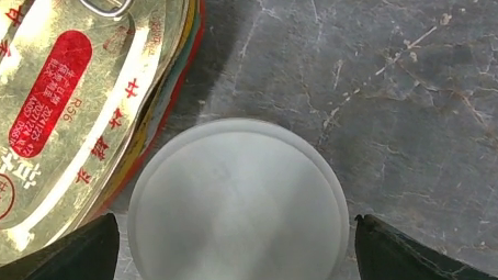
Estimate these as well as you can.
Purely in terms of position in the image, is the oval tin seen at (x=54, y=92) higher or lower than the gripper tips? higher
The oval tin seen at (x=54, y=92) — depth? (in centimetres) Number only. 15.4
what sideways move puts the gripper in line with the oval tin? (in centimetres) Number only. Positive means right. -6.5
